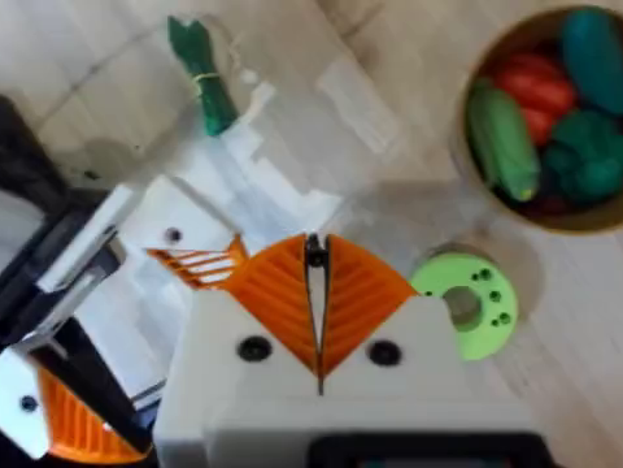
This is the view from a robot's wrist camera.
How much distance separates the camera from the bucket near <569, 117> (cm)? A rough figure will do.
33cm
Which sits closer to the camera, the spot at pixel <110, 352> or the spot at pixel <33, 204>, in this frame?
the spot at pixel <33, 204>
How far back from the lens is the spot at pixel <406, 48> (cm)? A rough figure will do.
40cm
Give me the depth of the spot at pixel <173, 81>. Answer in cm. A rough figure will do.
42cm
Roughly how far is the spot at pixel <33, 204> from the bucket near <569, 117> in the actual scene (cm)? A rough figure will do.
34cm
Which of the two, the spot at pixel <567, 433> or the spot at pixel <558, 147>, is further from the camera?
the spot at pixel <567, 433>
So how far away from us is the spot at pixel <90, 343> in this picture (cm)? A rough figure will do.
46cm
